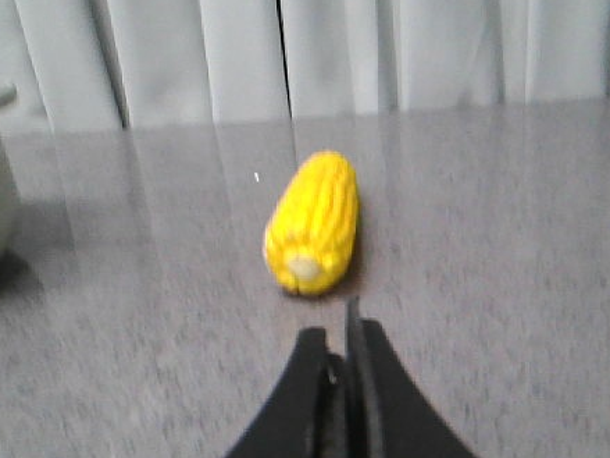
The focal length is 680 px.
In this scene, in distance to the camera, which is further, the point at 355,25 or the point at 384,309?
the point at 355,25

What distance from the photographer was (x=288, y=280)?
388mm

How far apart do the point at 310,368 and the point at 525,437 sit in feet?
0.682

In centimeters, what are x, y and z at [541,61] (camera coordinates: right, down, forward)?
(25.9, -18.2, 73.4)

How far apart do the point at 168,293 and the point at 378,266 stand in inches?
5.07

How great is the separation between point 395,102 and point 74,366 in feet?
1.717

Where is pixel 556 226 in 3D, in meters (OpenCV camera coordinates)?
(0.167, -0.002, 0.451)

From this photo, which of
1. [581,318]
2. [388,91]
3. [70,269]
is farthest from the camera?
[388,91]

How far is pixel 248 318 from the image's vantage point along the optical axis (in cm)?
38.4

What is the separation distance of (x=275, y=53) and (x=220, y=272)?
0.390m

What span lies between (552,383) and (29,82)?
0.697 m

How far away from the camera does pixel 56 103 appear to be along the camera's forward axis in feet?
2.637

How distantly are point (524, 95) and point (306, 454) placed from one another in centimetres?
74.1

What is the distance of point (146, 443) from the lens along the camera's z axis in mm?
298

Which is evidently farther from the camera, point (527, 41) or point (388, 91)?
point (388, 91)

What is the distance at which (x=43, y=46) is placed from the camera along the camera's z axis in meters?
0.773

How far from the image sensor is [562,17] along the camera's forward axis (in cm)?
71.2

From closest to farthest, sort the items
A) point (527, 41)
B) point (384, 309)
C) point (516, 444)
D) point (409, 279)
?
1. point (516, 444)
2. point (384, 309)
3. point (409, 279)
4. point (527, 41)

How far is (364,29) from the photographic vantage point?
0.741m

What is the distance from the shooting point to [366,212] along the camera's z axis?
1.662 ft

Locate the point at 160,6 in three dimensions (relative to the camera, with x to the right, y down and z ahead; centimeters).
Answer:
(-16.0, -24.6, 75.4)

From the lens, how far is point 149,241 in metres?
0.496

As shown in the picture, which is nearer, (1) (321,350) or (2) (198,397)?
(1) (321,350)
